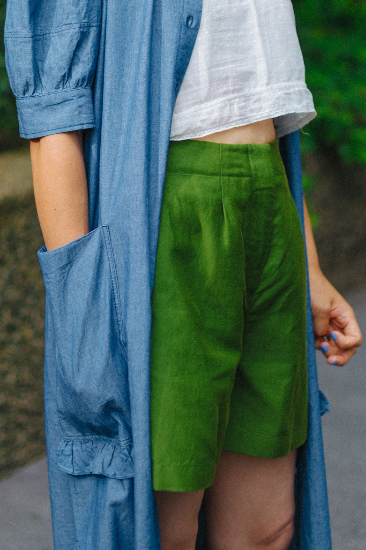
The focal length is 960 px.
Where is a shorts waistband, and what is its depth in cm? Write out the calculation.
Pixel: (223, 157)
Edge pixels: (168, 156), (282, 161)
Span in the image = √((282 - 168)² + (161 - 156)²) = 114 px
Real span ≈ 16.5 cm
Depth = focal length · real span / span in the image = 960 · 16.5 / 114 = 138.9 cm
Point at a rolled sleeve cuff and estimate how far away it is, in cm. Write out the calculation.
Pixel: (56, 112)
Edge pixels: (18, 120), (92, 105)
Span in the image = √((92 - 18)² + (120 - 105)²) = 76 px
Real span ≈ 10.4 cm
Depth = focal length · real span / span in the image = 960 · 10.4 / 76 = 131.4 cm
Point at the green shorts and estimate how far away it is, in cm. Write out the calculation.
Pixel: (227, 312)
Edge pixels: (207, 485), (232, 144)
Span in the image = √((232 - 207)² + (485 - 144)²) = 342 px
Real span ≈ 49.5 cm
Depth = focal length · real span / span in the image = 960 · 49.5 / 342 = 138.9 cm
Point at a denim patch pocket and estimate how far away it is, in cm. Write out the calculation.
Pixel: (89, 357)
Edge pixels: (78, 238), (98, 473)
Span in the image = √((98 - 78)² + (473 - 238)²) = 236 px
Real span ≈ 33.1 cm
Depth = focal length · real span / span in the image = 960 · 33.1 / 236 = 134.6 cm
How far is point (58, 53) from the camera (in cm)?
130.5
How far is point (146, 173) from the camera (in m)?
1.330
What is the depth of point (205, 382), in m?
1.375
